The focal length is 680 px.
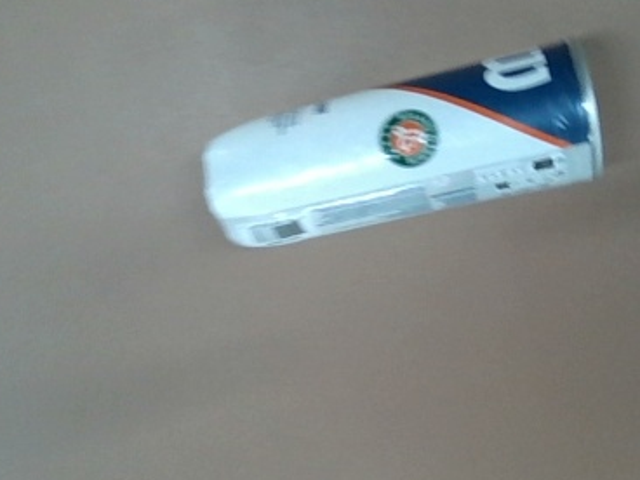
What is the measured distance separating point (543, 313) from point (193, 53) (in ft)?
0.90

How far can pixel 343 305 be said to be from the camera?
17.95 inches

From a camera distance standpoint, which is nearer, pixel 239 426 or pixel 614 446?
pixel 614 446

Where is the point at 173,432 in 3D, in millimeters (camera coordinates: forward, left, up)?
(516, 110, -145)

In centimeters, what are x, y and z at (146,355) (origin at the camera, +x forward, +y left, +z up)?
(50.2, 12.4, -8.4)

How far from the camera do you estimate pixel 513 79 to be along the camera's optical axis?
32.9cm

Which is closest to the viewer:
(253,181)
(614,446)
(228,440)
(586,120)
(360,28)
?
(586,120)

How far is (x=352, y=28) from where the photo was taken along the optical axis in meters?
0.41

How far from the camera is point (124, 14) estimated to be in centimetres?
43.4

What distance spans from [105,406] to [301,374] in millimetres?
158

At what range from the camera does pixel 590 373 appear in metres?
0.43

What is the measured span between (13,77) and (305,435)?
31.1 centimetres

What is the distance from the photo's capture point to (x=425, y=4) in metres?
0.39

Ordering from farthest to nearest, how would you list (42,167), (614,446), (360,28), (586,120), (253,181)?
(42,167) > (614,446) > (360,28) > (253,181) > (586,120)

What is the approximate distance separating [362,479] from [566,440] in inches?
5.95

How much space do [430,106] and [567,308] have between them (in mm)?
173

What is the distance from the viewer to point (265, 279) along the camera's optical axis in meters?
0.46

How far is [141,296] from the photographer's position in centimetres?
48.9

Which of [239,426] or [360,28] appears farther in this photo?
[239,426]

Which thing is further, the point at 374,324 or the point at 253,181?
the point at 374,324

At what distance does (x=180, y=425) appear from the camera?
1.685ft

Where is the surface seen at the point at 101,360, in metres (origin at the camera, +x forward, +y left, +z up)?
(0.512, 0.159, -0.090)

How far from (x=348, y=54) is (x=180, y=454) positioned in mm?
321
